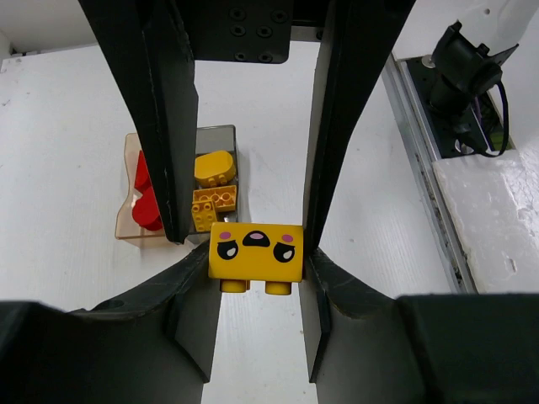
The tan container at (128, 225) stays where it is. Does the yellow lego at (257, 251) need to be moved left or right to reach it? Left.
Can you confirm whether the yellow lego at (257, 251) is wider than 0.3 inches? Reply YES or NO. YES.
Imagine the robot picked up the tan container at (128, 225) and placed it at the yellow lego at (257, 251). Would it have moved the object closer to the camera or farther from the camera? Closer.
